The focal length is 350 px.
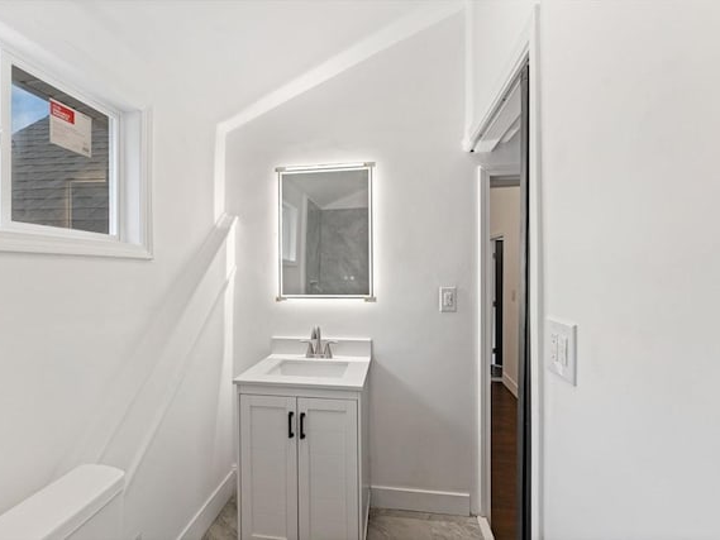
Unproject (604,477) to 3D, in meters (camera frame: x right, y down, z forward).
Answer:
(0.47, 0.40, 0.69)

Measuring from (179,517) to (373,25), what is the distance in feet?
9.09

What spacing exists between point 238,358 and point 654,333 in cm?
215

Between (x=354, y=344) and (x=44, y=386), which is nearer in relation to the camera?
(x=44, y=386)

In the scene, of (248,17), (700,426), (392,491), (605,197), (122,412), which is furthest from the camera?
(392,491)

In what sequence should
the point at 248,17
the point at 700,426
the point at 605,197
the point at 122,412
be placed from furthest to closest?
the point at 248,17 → the point at 122,412 → the point at 605,197 → the point at 700,426

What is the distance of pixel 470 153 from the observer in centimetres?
207

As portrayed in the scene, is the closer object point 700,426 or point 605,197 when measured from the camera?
point 700,426

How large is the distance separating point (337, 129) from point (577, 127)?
1625mm

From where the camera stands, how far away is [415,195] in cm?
212

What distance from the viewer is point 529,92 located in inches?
40.6

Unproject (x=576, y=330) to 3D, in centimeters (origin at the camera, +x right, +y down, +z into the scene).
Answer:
(48, 13, 79)

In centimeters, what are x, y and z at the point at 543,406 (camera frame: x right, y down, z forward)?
(48, 36, 94)

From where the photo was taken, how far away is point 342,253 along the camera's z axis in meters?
2.18

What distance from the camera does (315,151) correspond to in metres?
2.20

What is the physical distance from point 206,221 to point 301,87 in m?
1.03

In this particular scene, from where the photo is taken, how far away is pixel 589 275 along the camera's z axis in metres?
0.74

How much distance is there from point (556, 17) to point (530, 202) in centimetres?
45

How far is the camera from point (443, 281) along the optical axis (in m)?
2.10

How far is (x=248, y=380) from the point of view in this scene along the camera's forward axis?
172cm

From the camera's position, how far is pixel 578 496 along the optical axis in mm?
772

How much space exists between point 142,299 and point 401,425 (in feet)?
5.18

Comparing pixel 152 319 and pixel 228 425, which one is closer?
pixel 152 319
